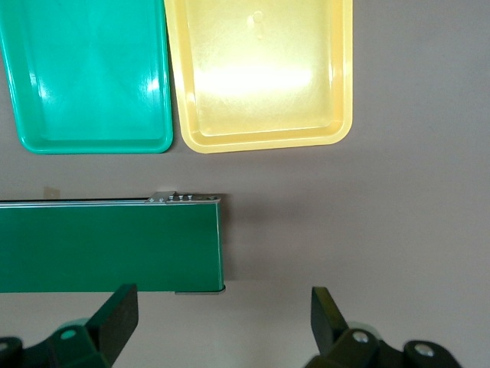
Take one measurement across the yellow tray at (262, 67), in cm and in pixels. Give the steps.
Actual size ≈ 26.3 cm
Opposite edges: (174, 76), (351, 76)
Size in pixels = 351 − 174 = 177 px
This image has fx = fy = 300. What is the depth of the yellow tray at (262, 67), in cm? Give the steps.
Depth = focal length × actual size / size in pixels = 300 × 26.3 / 177 = 44.6 cm
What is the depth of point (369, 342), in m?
0.100
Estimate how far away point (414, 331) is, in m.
0.569
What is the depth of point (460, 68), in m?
0.453
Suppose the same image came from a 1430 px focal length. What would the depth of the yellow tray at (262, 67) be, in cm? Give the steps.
Depth = focal length × actual size / size in pixels = 1430 × 26.3 / 177 = 212.5 cm
